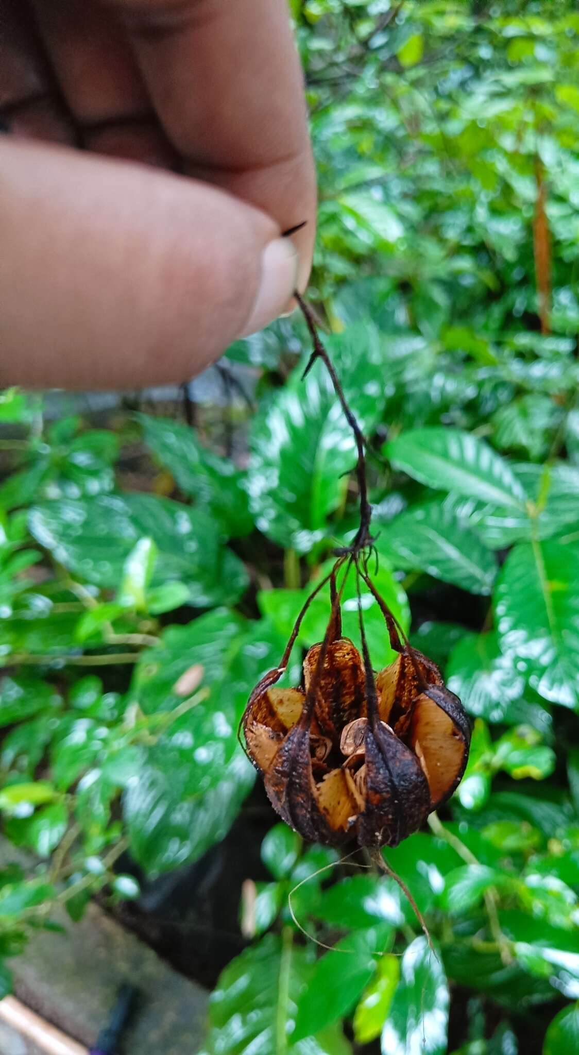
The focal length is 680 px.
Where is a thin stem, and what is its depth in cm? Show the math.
Position in the image: (351, 422)
Endpoints: (296, 291), (370, 540)
Size in the image = √((370 − 296)² + (540 − 291)²) = 260 px
Physical size ≈ 2.8 cm
Distance from the camera = focal length × physical size ÷ size in the image = 680 × 2.8 ÷ 260 = 7.3 cm
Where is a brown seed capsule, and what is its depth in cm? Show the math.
Position in the image: (358, 744)
Endpoints: (246, 735), (467, 750)
Size in the image = √((467 − 246)² + (750 − 735)²) = 222 px
Physical size ≈ 2.5 cm
Distance from the camera = focal length × physical size ÷ size in the image = 680 × 2.5 ÷ 222 = 7.7 cm
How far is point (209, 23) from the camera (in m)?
0.10
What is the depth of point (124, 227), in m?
0.08
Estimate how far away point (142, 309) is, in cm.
8.6
